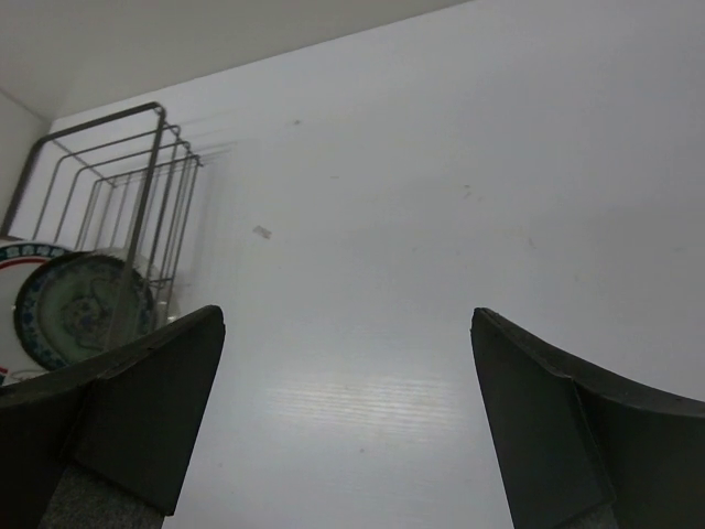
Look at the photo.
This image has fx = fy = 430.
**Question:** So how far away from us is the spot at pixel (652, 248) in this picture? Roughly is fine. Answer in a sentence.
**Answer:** I'd estimate 38 centimetres.

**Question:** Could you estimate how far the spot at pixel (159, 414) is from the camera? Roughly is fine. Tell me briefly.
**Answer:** Maybe 10 centimetres.

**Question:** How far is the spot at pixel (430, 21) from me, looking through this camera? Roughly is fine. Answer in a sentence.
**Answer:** That's 58 centimetres.

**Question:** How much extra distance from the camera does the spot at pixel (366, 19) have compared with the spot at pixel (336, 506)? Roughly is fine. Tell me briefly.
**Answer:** About 21 centimetres.

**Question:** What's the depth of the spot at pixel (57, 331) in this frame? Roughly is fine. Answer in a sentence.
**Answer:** I'd say 48 centimetres.

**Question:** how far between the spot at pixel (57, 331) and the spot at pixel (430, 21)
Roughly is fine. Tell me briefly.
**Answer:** approx 60 centimetres

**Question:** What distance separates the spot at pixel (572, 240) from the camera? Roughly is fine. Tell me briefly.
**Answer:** Roughly 41 centimetres.

